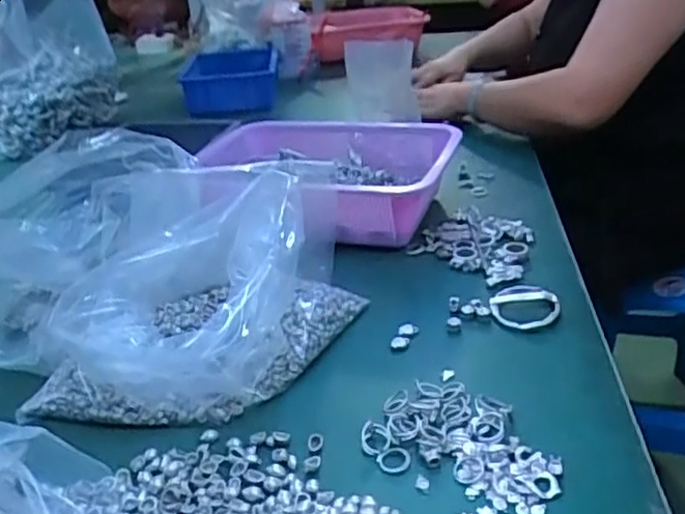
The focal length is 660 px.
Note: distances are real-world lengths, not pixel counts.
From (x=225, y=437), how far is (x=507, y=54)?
2.604 ft

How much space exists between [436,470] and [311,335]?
16.3 cm

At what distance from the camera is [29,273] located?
23.08 inches

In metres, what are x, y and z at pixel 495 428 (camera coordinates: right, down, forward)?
(0.106, 0.118, 0.454)

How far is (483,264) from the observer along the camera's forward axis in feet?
2.12

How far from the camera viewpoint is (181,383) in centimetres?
48.3

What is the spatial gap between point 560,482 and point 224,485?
0.21m

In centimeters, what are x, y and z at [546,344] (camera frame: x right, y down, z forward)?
(16.7, 7.2, 53.8)

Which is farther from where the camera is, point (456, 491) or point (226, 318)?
point (226, 318)

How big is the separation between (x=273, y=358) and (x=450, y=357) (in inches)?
5.56

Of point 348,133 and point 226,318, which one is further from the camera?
point 348,133

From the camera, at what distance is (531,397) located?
1.564 ft

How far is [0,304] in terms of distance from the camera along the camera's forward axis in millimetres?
614

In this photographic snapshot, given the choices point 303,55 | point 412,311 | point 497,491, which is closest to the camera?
point 497,491

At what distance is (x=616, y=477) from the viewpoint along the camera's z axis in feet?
1.35

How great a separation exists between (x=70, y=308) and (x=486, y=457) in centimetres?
33.8

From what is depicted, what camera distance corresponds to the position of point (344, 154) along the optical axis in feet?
2.82

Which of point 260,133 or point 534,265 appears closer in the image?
point 534,265

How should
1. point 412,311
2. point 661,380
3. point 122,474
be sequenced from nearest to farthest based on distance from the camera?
1. point 122,474
2. point 412,311
3. point 661,380

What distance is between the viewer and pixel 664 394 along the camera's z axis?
4.808 feet

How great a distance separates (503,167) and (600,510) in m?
0.53

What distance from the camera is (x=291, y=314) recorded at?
55.3cm

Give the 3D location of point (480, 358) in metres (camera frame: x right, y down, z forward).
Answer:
(0.110, 0.081, 0.527)
